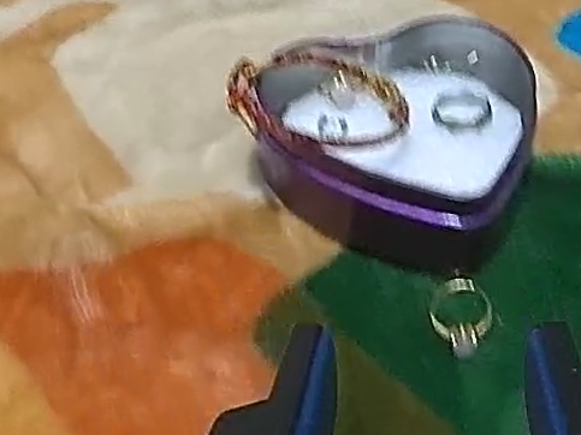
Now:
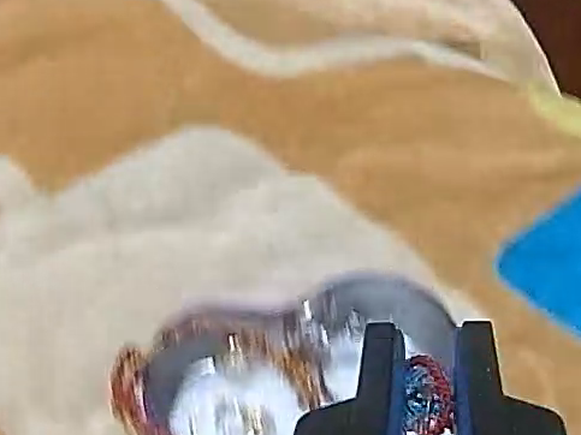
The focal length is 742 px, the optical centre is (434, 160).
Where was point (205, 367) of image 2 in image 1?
[310, 93]
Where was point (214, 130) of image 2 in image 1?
out of view
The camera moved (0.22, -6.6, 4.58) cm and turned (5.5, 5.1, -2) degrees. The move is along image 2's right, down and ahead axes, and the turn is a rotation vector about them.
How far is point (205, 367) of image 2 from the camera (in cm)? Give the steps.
Same point in image 1: (310, 93)
Lens distortion: too large to triangulate
Depth by eye: about 21.5 cm
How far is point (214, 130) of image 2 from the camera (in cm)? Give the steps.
Same point in image 1: out of view, so can't triangulate
Depth by eye: about 31.1 cm
